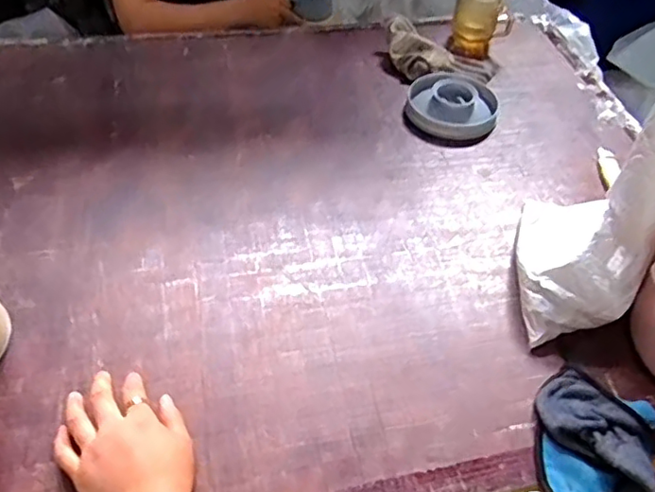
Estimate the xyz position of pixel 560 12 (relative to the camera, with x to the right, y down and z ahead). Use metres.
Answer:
(0.564, -0.555, 1.444)

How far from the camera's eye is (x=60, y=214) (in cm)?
75.2

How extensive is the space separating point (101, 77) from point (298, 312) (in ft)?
1.788

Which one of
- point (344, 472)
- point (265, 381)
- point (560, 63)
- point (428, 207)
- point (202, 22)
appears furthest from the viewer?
point (202, 22)

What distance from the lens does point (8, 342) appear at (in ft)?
2.017

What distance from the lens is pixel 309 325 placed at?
62.7 cm

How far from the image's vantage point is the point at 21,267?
69.1 centimetres

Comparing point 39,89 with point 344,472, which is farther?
point 39,89

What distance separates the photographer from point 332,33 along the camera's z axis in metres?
1.065

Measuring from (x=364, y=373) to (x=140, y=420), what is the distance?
0.215 meters

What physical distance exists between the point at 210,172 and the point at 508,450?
0.523 meters

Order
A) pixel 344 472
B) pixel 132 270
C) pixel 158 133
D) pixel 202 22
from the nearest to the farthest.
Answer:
1. pixel 344 472
2. pixel 132 270
3. pixel 158 133
4. pixel 202 22

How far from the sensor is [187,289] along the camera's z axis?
661 mm

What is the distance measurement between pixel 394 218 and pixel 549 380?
0.281m

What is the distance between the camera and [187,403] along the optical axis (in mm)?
562

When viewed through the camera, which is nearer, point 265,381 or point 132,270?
point 265,381

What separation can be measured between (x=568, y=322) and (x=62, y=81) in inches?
31.36

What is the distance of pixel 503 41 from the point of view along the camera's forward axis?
3.395 ft

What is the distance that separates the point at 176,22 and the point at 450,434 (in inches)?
43.94

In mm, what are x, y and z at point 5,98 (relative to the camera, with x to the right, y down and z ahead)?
(-454, -203, 912)

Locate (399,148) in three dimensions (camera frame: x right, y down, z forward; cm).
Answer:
(10.4, -13.5, 84.8)

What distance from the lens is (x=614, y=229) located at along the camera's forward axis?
0.585 metres

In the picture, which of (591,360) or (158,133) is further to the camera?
(158,133)
